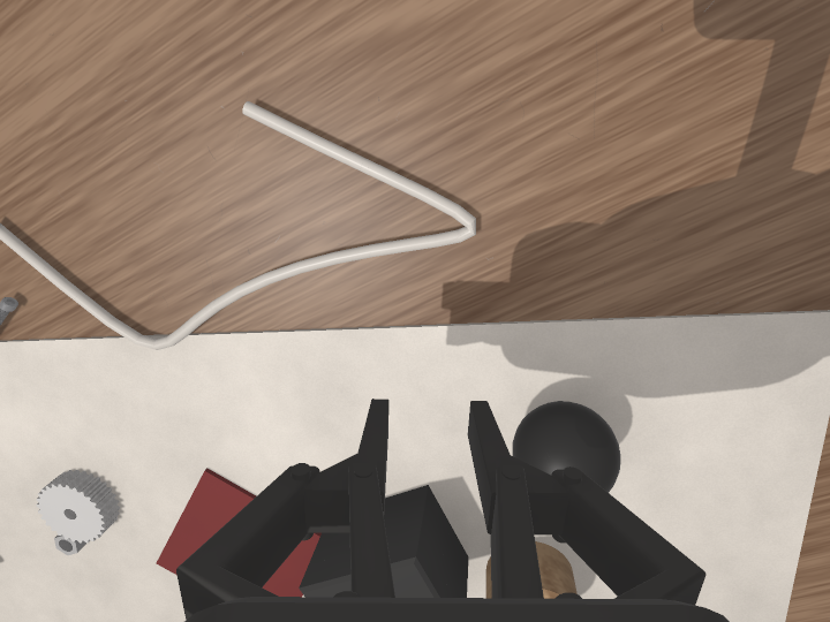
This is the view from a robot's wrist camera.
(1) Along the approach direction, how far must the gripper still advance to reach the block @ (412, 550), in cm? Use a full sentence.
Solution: The remaining forward travel before the fingers are even with the block @ (412, 550) is 1.2 cm.
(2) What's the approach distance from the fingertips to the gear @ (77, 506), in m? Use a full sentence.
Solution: To be level with the gear @ (77, 506), the gripper must still advance 0.066 m.
